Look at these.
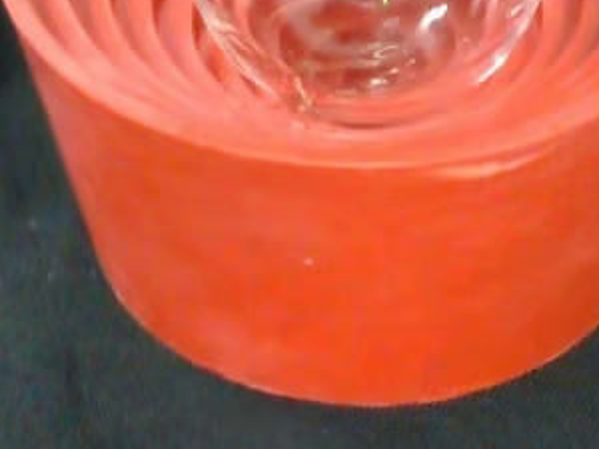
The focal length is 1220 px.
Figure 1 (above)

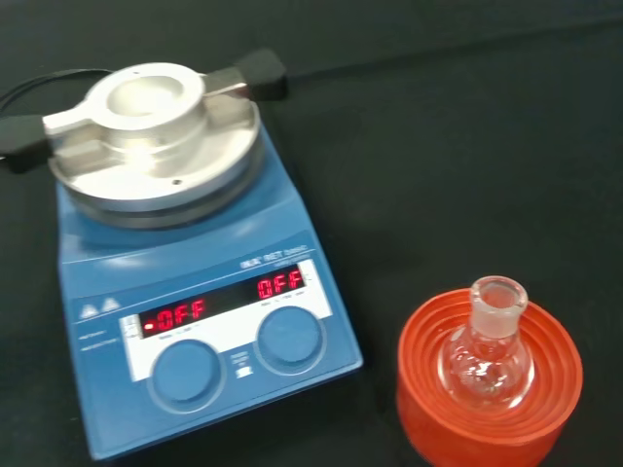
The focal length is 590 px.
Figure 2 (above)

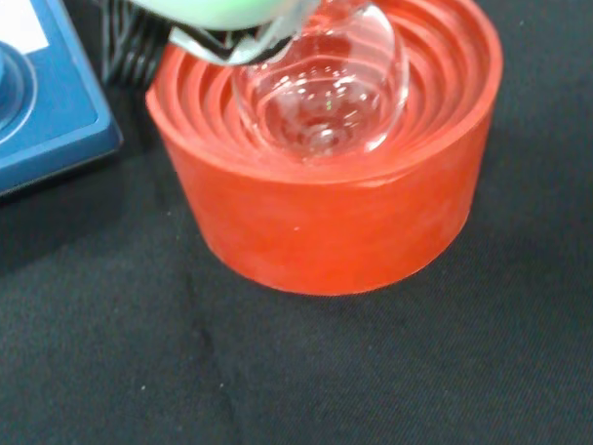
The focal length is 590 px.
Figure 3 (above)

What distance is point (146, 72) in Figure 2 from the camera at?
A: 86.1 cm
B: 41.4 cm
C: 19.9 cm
B: 41.4 cm
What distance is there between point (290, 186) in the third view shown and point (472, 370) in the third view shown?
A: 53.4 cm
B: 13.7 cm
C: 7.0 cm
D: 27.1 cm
C: 7.0 cm
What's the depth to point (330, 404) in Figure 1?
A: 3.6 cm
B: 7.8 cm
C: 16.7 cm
C: 16.7 cm
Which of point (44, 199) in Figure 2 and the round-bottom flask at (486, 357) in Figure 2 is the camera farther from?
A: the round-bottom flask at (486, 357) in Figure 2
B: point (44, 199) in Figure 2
B: point (44, 199) in Figure 2
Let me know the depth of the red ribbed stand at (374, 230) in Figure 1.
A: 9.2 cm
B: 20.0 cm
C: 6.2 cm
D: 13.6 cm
D: 13.6 cm
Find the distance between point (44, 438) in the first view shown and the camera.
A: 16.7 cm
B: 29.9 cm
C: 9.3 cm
A: 16.7 cm
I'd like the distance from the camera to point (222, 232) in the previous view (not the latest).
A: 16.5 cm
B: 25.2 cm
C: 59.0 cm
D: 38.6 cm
D: 38.6 cm
